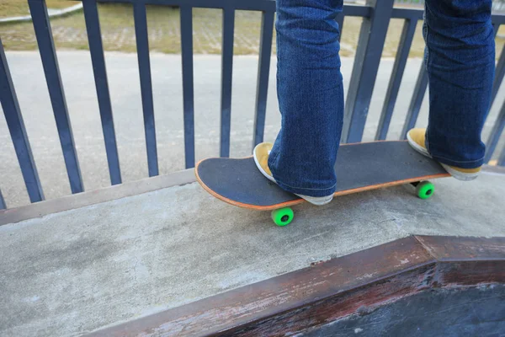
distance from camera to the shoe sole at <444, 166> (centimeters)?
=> Approximately 136.7 centimeters.
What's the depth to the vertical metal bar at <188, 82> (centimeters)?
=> Around 140.8 centimeters.
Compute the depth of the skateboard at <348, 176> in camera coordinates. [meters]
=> Estimated at 1.324 meters.
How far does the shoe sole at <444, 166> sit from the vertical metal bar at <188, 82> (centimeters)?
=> That's roughly 75.6 centimeters.
